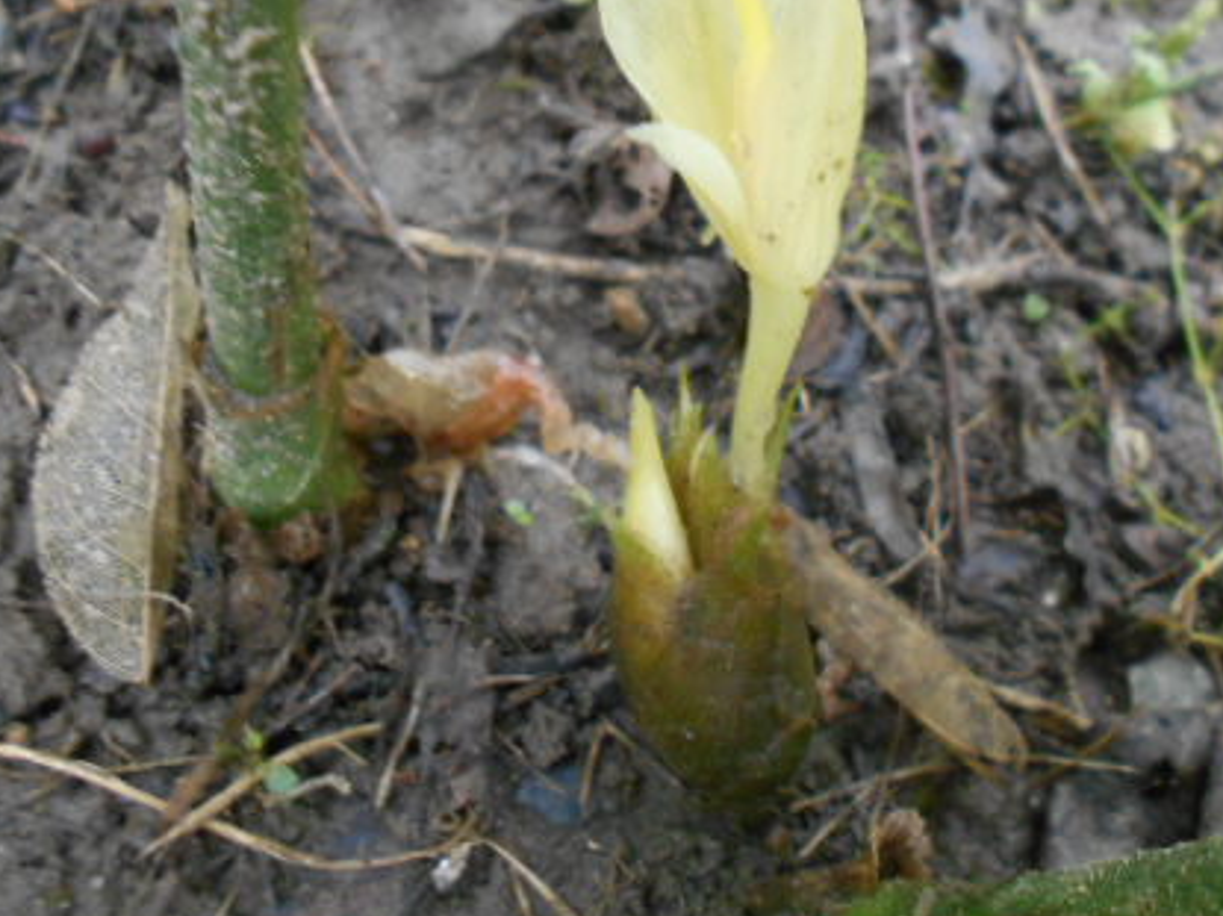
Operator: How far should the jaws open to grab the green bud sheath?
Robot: roughly 1.9 cm
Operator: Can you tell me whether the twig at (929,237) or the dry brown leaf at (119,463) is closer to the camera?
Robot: the dry brown leaf
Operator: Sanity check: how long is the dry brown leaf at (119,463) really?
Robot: roughly 4.9 cm
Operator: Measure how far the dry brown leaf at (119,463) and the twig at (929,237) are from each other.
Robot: roughly 10.9 cm
